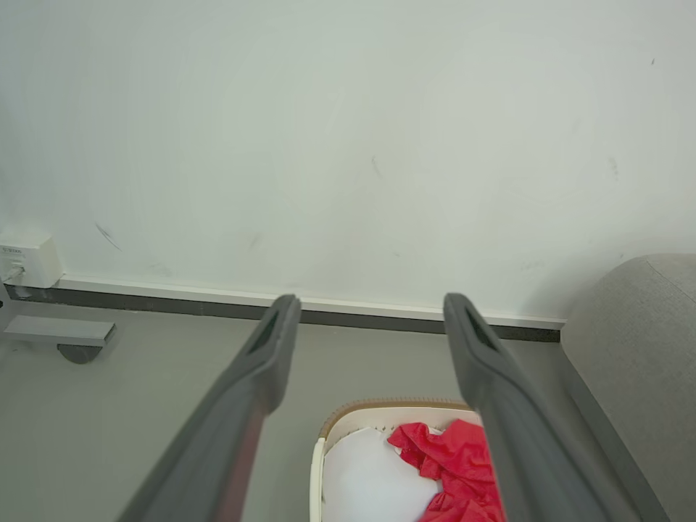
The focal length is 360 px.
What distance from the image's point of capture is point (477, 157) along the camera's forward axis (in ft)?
2.000

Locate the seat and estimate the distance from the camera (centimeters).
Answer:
(695, 391), 41.8 centimeters

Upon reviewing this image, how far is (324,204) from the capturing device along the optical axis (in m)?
0.652

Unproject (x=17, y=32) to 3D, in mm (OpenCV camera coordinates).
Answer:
(-473, -326, 502)

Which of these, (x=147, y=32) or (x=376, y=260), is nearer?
(x=147, y=32)

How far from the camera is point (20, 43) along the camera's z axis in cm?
50.9

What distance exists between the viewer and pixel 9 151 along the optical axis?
0.588 meters

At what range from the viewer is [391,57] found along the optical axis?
1.739 feet

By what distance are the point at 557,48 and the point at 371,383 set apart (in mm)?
648

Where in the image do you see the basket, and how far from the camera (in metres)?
[362,414], 0.468 metres

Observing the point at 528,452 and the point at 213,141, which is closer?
the point at 528,452

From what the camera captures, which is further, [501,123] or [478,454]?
[501,123]

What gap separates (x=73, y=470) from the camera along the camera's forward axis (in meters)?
0.488

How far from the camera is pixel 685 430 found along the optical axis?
418mm

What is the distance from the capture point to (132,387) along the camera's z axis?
613mm

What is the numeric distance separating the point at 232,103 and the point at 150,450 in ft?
1.797

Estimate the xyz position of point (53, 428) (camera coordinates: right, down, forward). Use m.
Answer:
(-0.457, 0.260, 0.533)

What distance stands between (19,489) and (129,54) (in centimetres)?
63.1

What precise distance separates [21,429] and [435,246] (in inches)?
29.82
